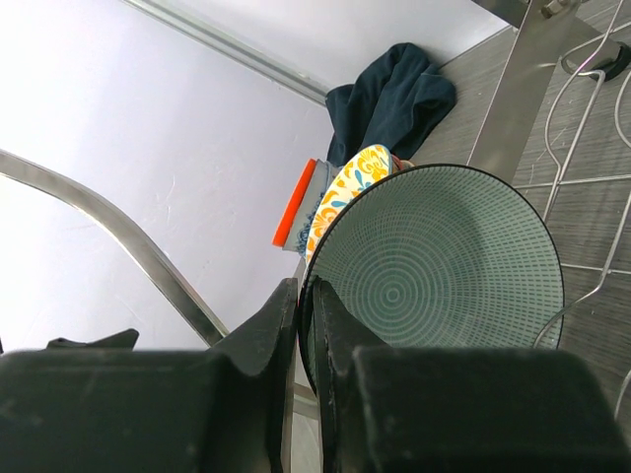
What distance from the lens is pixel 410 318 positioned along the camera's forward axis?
0.576 feet

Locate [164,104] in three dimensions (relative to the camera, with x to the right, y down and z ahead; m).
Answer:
(-0.291, -0.271, 0.768)

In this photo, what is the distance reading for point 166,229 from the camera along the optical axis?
0.791 meters

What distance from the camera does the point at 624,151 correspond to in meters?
0.212

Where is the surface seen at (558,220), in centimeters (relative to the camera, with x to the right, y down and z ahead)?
(15.2, -1.3, 23.5)

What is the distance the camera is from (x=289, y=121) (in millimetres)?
816

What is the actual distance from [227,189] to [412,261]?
2.233 ft

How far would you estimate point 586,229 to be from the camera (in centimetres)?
21.5

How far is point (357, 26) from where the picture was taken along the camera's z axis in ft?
1.785

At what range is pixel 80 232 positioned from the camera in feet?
2.497

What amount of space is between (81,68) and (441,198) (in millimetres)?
818

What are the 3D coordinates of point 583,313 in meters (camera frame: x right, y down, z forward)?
(0.140, 0.038, 0.197)

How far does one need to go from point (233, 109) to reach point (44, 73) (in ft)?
1.158

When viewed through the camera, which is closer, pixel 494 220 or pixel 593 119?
pixel 494 220

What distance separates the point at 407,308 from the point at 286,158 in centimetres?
68.6

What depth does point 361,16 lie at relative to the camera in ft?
1.709

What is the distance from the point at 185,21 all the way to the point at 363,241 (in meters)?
0.773

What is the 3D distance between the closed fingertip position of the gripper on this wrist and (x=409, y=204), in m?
0.054

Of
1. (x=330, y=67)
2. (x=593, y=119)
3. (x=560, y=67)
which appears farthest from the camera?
(x=330, y=67)

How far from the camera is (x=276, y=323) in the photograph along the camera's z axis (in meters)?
0.097

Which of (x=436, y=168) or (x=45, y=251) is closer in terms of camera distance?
(x=436, y=168)

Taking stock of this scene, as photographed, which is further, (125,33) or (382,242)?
(125,33)

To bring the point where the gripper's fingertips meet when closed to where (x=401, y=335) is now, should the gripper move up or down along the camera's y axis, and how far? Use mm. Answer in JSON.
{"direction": "down", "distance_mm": 25}

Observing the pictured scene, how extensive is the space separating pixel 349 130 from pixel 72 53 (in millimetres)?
562

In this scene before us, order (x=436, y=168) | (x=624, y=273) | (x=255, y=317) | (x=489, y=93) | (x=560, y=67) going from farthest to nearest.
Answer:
(x=489, y=93) > (x=560, y=67) > (x=624, y=273) > (x=436, y=168) > (x=255, y=317)

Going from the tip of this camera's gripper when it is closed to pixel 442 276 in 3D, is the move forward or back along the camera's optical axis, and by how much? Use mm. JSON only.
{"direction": "forward", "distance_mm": 26}

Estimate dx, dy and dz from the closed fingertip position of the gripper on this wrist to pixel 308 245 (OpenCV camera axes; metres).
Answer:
(0.000, -0.013, 0.212)
